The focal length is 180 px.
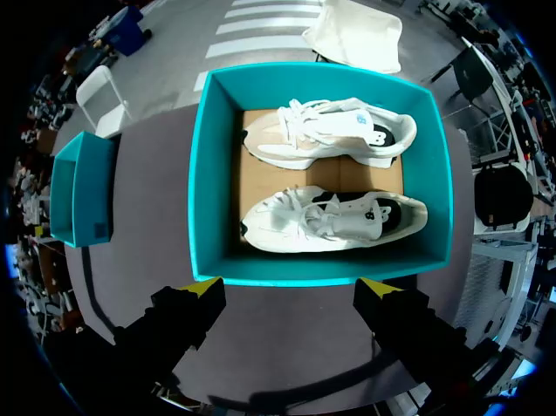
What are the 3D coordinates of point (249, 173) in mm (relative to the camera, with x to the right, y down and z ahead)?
(-54, -65, 338)

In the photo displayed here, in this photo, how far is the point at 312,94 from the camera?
0.913 feet

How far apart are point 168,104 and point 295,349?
0.697m

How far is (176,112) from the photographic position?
0.359 meters

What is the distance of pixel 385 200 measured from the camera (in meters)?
0.269

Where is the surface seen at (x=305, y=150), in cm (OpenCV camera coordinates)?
(4.1, -8.7, 26.5)

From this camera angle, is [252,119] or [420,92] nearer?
[420,92]

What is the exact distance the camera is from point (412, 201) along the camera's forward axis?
221 millimetres

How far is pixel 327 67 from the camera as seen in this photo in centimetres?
20.2

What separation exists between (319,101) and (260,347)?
1.648 ft

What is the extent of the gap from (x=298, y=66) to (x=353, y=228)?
9.54 inches

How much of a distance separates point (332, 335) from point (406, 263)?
245 millimetres

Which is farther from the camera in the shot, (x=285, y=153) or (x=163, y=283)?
(x=163, y=283)

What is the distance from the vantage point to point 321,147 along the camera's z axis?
0.830 feet

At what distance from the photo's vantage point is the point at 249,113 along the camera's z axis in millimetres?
338

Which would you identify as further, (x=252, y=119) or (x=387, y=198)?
(x=252, y=119)

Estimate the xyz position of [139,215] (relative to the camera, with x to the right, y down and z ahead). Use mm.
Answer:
(-344, 16, 360)

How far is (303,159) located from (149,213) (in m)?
0.362

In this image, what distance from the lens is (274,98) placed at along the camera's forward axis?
0.296 metres

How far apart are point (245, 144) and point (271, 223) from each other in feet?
0.440

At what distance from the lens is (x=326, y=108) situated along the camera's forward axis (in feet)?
0.763
